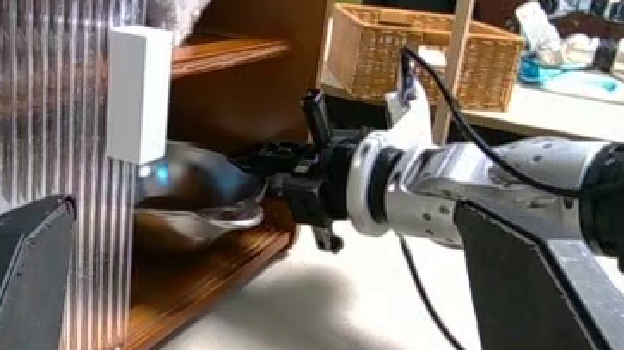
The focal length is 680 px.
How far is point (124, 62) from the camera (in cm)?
29.2
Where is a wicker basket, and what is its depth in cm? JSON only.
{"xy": [485, 76], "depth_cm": 106.2}
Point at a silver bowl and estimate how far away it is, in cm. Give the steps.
Location: (195, 196)
Opposite edges: (193, 249), (204, 150)
Span in pixels = √((204 - 193)² + (249 - 150)²) = 100 px
Physical span ≈ 7.3 cm
Distance = focal length × physical span / span in pixels = 680 × 7.3 / 100 = 49.6 cm
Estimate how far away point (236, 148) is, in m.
0.569
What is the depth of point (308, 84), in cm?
52.0
